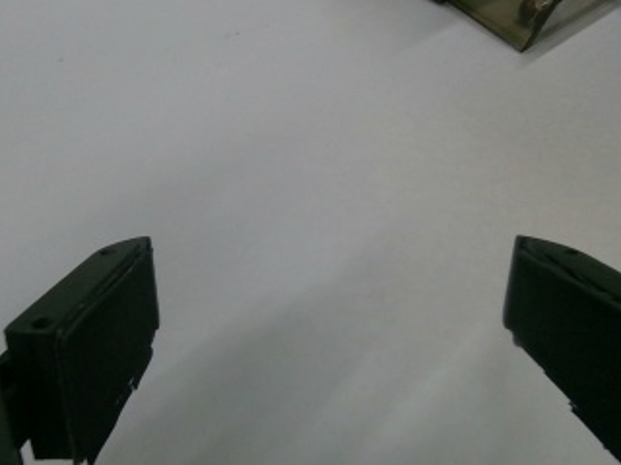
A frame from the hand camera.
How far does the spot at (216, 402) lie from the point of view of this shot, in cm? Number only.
12.4
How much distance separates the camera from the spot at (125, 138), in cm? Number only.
17.9
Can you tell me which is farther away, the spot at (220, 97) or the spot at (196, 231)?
spot at (220, 97)
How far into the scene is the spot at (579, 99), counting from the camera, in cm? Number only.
22.2
